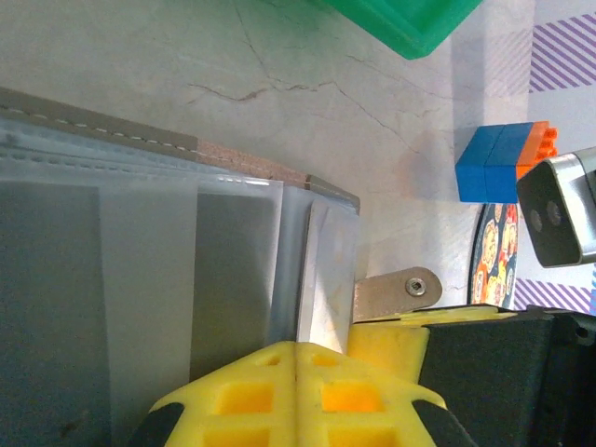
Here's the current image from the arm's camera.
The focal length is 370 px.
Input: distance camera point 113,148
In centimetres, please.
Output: 7.7
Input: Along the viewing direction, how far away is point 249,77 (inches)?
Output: 4.6
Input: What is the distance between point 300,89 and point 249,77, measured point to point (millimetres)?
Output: 25
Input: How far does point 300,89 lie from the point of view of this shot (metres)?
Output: 0.134
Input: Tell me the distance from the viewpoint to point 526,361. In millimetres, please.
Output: 109
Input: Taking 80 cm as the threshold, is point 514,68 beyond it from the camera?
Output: no
